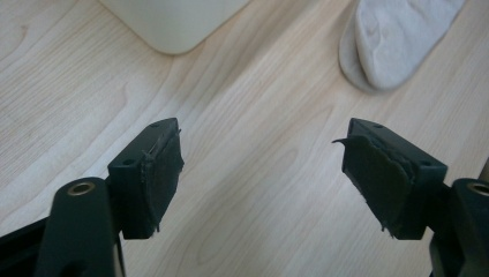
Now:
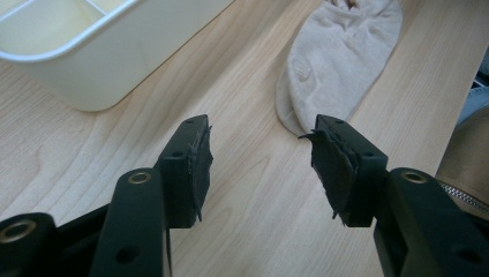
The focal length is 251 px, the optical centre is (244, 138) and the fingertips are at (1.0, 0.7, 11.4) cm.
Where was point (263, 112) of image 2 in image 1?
[327, 65]
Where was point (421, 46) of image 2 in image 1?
[486, 11]
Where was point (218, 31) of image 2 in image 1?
out of view
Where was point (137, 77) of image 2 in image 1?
[213, 25]
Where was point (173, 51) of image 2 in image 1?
[244, 4]
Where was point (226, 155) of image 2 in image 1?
[293, 101]
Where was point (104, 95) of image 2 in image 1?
[181, 41]
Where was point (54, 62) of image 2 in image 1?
out of view
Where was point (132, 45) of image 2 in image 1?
out of view
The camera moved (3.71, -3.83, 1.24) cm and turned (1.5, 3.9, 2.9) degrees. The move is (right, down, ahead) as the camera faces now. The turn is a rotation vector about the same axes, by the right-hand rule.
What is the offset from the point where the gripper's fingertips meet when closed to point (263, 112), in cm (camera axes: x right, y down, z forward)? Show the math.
Same point in image 1: (327, 65)
Lens distortion: small
Without the rotation = (327, 65) rotated by (-1.5, -3.9, -2.9) degrees = (304, 70)
Disparity in y = 70 − 112 = -42 px
Pixels from centre = 70 − 138 = -68 px
Depth = (focal length × move down − pixels from centre × move ahead) ÷ disparity = (251 × (-3.83) − (-68) × 1.24) ÷ (-42) = (-961.33 − (-84.32)) ÷ (-42) = -877.01 ÷ (-42) = 20.9 cm
Right of the camera = (x − centre x) × depth ÷ focal length = (263 − 244) × 20.9 ÷ 251 = 1.6 cm
Down from the camera = (y − centre y) × depth ÷ focal length = (112 − 138) × 20.9 ÷ 251 = -2.2 cm
From the fingertips = (right, down, depth) − fingertips = (1.6, -2.2, 20.9) − (1.0, 0.7, 11.4) = (0.6, -2.9, 9.5) cm
If I closed now, would that point be between the fingertips? no
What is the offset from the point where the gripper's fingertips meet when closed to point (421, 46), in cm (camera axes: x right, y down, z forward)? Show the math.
Same point in image 1: (486, 11)
Lens distortion: small
Without the rotation = (486, 11) rotated by (-1.5, -3.9, -2.9) degrees = (446, 15)
Disparity in y = 15 − 46 = -31 px
Pixels from centre = 15 − 138 = -123 px
Depth = (focal length × move down − pixels from centre × move ahead) ÷ disparity = (251 × (-3.83) − (-123) × 1.24) ÷ (-31) = (-961.33 − (-152.52)) ÷ (-31) = -808.81 ÷ (-31) = 26.1 cm
Right of the camera ≈ 18.6 cm
Down from the camera ≈ -9.7 cm
From the fingertips = (right, down, depth) − fingertips = (18.6, -9.7, 26.1) − (1.0, 0.7, 11.4) = (17.6, -10.4, 14.7) cm
If I closed now, would that point be between the fingertips? no
